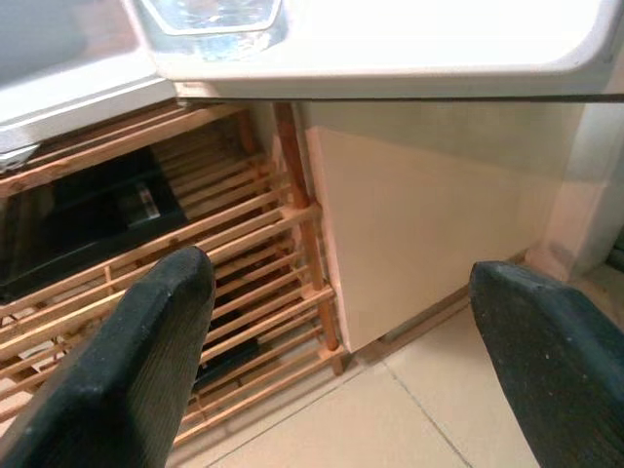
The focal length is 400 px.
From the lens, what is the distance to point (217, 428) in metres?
0.776

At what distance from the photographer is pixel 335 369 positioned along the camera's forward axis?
811mm

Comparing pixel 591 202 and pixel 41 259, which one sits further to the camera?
pixel 591 202

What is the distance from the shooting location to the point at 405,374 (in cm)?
79.7

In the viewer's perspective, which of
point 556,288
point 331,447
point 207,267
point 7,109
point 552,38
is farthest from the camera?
point 331,447

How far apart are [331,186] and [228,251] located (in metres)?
0.153

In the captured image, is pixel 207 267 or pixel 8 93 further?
pixel 8 93

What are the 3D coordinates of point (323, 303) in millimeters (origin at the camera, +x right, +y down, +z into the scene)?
(14, 121, 685)

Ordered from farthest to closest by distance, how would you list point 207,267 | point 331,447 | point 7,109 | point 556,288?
1. point 331,447
2. point 7,109
3. point 207,267
4. point 556,288

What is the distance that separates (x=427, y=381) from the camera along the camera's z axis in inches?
30.80

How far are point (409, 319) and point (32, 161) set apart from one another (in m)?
0.685

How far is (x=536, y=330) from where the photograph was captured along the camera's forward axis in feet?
0.237

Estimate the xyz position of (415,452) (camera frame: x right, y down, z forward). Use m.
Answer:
(0.181, 0.393, 0.705)

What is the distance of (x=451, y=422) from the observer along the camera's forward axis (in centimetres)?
72.9

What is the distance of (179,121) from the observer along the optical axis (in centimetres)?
37.7

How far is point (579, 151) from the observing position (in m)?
0.774

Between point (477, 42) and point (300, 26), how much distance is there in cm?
11.9

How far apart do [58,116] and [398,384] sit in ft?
2.335

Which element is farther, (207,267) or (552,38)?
(552,38)

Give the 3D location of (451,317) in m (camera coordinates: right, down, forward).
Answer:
(0.298, 0.182, 0.861)

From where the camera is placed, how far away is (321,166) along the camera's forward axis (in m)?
0.469

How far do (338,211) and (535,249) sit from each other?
0.652 metres

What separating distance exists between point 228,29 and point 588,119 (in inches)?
29.42
